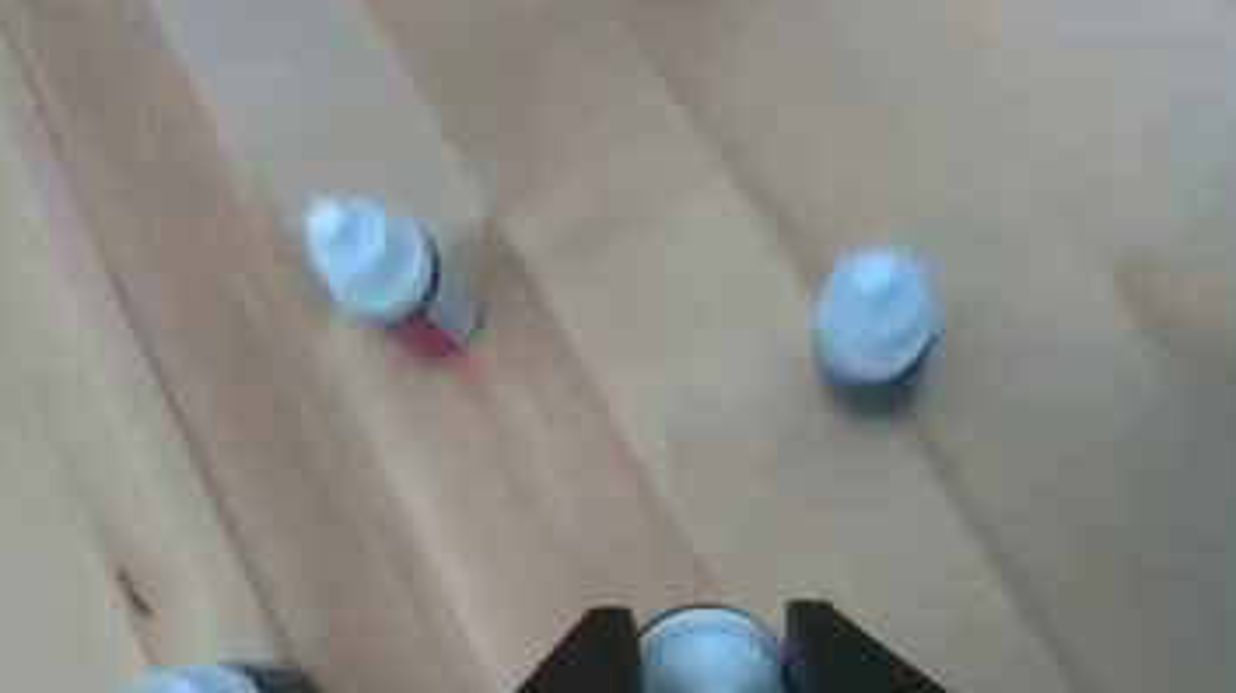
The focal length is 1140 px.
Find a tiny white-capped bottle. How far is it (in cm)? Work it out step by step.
Location: (393, 285)
Endpoints: (361, 316), (419, 224)
Size in pixels = √((419 - 361)² + (316 - 224)²) = 109 px
True size ≈ 1.9 cm
Depth = focal length · true size / size in pixels = 1140 · 1.9 / 109 = 19.9 cm
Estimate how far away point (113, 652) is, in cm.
22.7
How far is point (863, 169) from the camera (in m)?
0.214
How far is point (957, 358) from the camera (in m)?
0.202
